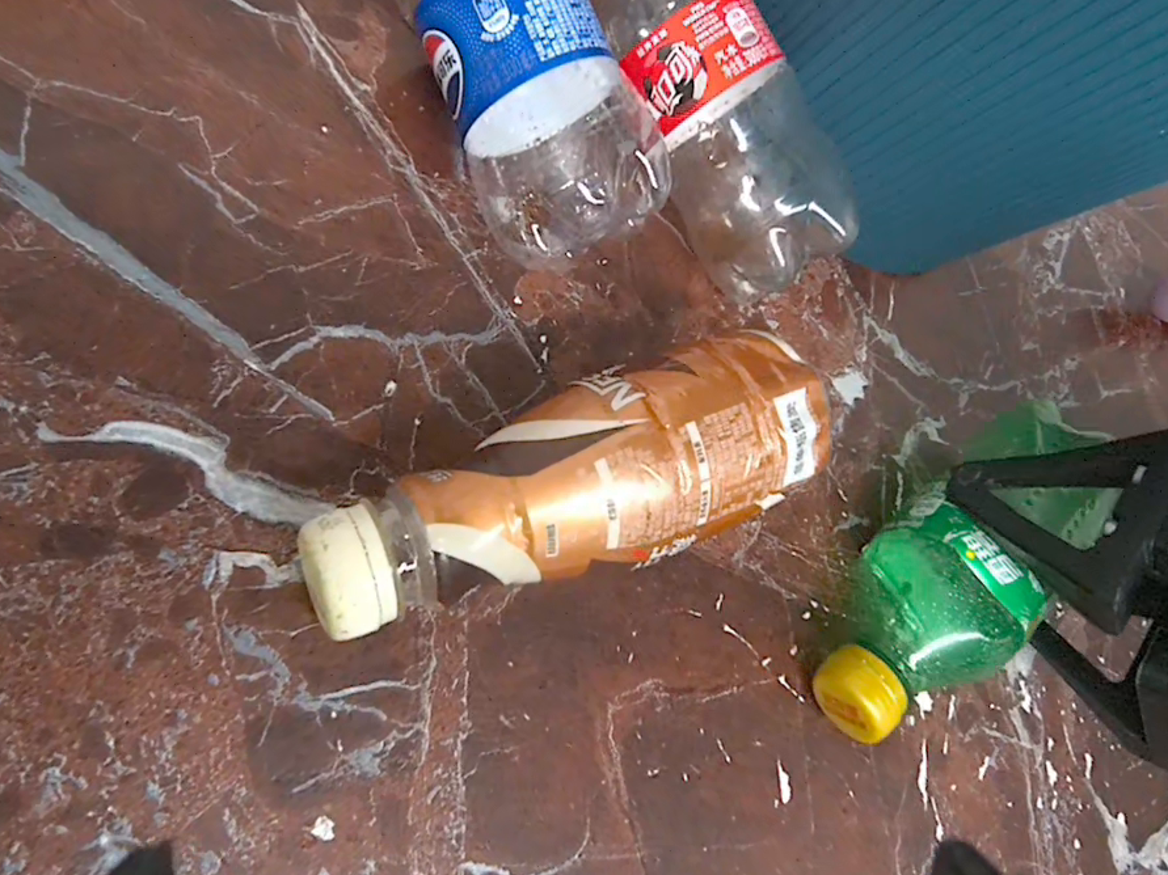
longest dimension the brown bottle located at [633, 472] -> 6.5 inches
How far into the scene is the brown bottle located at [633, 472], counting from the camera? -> 9.9 inches
